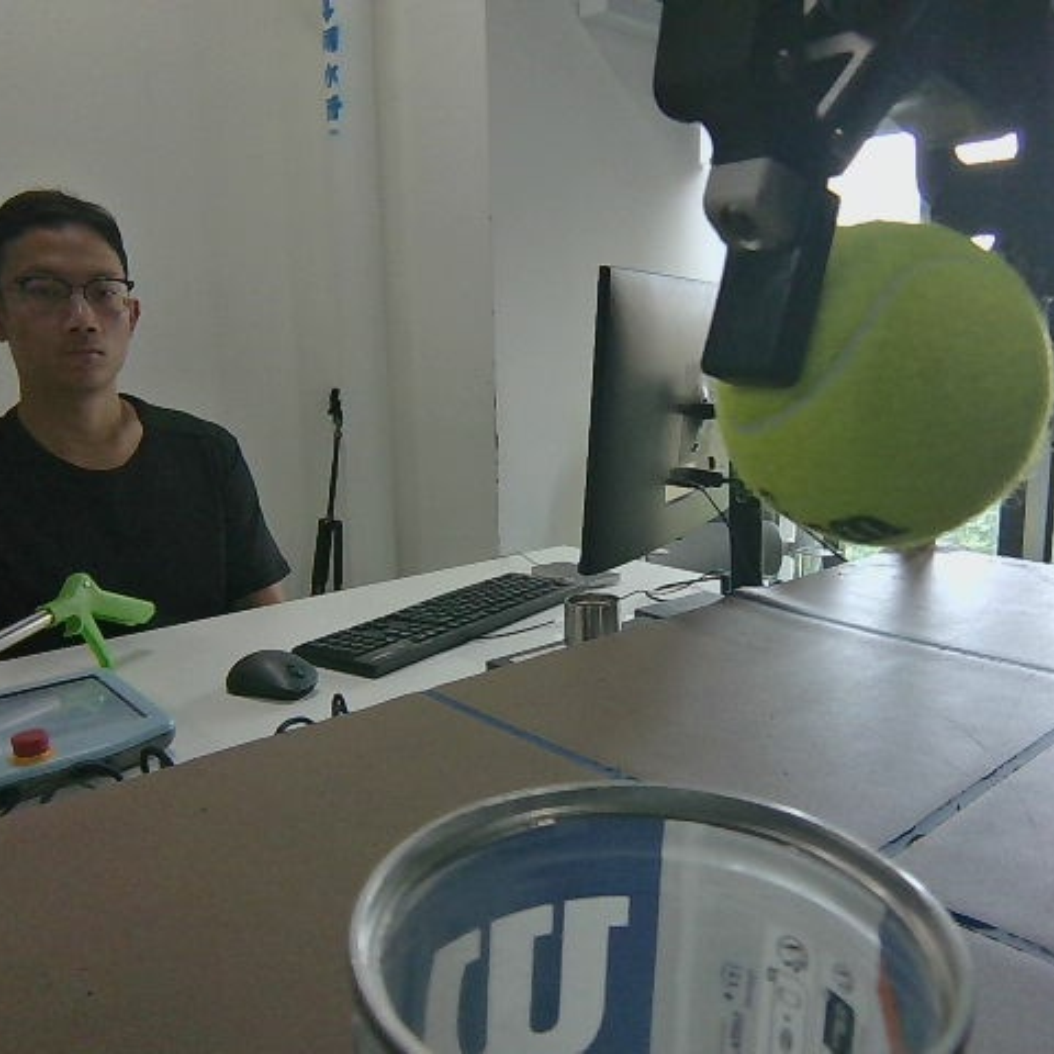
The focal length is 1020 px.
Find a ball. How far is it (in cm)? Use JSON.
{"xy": [912, 418], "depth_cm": 20.7}
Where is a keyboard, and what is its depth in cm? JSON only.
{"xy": [389, 642], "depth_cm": 124.0}
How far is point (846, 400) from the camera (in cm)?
21.0
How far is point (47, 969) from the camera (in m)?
0.464
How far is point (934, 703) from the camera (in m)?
0.791
